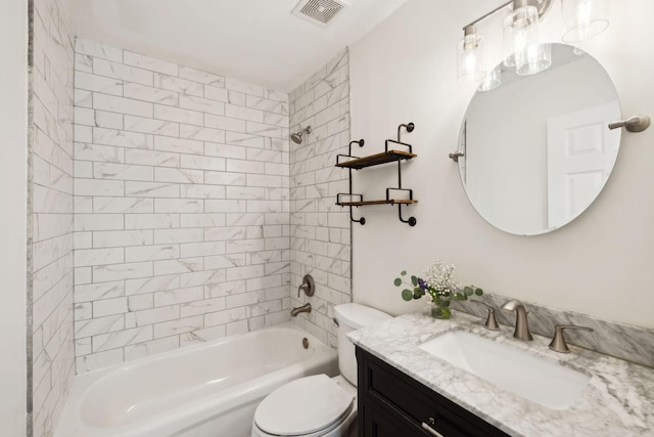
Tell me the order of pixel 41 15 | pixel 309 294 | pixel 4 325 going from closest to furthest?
pixel 4 325
pixel 41 15
pixel 309 294

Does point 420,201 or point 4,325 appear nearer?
point 4,325

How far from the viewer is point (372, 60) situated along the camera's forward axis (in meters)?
1.77

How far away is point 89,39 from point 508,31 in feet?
7.84

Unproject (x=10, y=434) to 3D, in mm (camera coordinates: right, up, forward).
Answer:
(-1010, -688, 921)

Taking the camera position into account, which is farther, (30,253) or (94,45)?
(94,45)

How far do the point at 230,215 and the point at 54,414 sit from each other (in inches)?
58.0

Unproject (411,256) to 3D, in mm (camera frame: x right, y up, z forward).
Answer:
(447, -200, 1528)

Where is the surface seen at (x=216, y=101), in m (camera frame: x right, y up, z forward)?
(-0.89, 0.93, 2.31)

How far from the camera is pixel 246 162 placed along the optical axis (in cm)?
245

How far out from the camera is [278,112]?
2625 mm

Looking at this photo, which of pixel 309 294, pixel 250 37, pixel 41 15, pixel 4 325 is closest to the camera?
pixel 4 325

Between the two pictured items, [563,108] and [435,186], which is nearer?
[563,108]

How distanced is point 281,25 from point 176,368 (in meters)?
2.42

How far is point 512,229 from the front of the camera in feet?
3.65

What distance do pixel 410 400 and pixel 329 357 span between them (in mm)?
1139

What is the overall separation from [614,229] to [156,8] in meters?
2.30

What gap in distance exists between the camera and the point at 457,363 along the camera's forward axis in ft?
3.55

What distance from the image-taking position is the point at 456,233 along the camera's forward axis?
1.32m

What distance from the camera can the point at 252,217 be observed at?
2482mm

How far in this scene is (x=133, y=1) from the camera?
1.54 metres

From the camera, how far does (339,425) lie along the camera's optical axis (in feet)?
4.18

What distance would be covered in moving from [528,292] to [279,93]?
94.9 inches
